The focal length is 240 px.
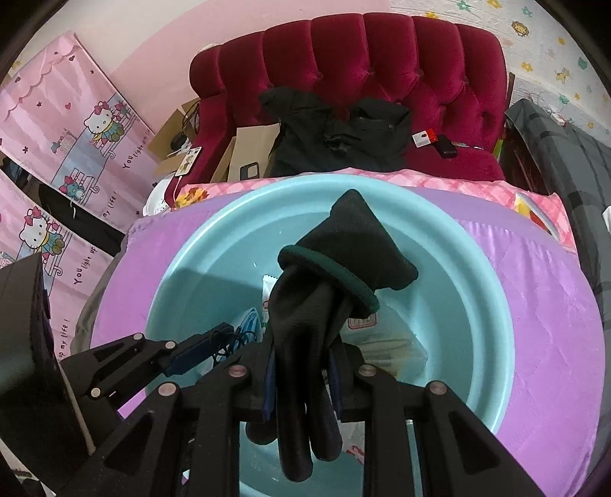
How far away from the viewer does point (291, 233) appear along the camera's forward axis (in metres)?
0.20

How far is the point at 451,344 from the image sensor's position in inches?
5.45

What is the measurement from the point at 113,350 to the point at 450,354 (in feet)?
0.79

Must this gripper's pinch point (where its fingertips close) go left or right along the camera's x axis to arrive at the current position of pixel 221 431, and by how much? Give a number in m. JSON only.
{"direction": "left", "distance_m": 0.023}

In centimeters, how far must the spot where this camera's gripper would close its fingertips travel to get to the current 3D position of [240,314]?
11.6

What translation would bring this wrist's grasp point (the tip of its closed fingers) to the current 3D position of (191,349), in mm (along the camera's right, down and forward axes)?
(-71, 17, 2)

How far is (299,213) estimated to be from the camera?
7.46 inches

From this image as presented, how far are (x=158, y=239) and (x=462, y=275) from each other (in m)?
0.39

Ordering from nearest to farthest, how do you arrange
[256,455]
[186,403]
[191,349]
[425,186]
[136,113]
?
[186,403] < [191,349] < [256,455] < [425,186] < [136,113]

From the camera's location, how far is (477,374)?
106 millimetres

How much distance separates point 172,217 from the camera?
33.1 cm

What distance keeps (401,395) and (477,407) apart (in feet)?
0.30

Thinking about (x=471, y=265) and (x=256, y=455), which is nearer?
(x=471, y=265)

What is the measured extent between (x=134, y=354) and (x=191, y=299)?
0.256 ft

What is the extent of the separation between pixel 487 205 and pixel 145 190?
4.886 feet

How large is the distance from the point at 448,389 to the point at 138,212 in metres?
1.43

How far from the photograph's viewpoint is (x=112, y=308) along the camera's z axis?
0.996 ft

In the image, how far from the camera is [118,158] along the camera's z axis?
884 millimetres

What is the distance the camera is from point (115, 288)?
1.035ft

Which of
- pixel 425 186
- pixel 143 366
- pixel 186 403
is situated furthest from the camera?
pixel 425 186

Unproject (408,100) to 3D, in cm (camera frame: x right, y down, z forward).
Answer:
(37.3, -57.5, 61.0)

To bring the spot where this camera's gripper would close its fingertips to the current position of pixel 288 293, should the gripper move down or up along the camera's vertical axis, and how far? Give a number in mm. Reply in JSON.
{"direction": "up", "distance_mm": 23}

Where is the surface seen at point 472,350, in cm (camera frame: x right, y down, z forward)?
(11.1, 5.5, 11.6)

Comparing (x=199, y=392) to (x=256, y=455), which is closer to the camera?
(x=199, y=392)

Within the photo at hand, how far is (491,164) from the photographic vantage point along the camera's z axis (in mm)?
603

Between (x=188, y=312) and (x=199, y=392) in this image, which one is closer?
(x=199, y=392)

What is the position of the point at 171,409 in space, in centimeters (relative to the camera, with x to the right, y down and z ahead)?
(-4.1, 4.5, 5.6)
